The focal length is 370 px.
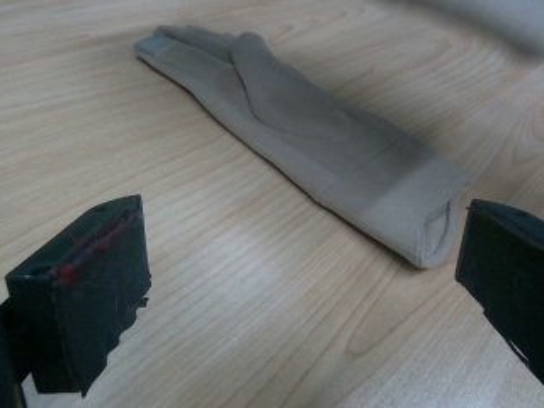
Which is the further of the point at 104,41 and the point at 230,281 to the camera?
the point at 104,41

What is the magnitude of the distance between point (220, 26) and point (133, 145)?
0.178 meters

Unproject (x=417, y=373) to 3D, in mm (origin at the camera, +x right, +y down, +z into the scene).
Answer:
(54, 62, 136)

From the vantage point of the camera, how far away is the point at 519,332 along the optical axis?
0.252 feet

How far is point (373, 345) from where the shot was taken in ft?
0.462

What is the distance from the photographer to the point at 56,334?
0.198ft

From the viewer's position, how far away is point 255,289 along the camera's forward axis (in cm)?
15.0

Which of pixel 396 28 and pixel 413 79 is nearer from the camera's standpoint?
pixel 413 79

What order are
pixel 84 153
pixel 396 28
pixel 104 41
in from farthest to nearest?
1. pixel 396 28
2. pixel 104 41
3. pixel 84 153

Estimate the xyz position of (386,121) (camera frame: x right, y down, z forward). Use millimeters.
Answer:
(79, -57, 254)

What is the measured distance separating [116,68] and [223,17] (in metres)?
0.130

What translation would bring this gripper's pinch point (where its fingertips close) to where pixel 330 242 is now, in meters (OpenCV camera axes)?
(0.019, 0.010, 0.060)

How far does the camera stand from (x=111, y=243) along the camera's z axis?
7.4cm

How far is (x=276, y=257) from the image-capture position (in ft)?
0.535

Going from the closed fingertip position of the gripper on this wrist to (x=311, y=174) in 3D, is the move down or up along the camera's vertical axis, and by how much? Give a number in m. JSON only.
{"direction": "up", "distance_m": 0.024}

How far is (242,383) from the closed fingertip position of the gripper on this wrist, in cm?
5.8

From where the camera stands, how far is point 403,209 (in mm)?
195

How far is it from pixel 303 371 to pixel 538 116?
11.32 inches

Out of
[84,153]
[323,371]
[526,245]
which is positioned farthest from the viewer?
[84,153]

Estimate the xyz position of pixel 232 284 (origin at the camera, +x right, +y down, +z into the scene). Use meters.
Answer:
(-0.016, 0.033, 0.150)

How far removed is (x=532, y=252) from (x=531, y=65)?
0.383 meters

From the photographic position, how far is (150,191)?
0.587ft

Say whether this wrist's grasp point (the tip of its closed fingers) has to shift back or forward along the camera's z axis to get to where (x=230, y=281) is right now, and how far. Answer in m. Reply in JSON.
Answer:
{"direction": "forward", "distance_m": 0.038}

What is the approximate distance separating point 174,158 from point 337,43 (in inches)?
8.43

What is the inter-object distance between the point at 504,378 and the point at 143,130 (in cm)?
20.7

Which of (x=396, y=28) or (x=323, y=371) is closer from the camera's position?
(x=323, y=371)

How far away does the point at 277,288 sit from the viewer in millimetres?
152
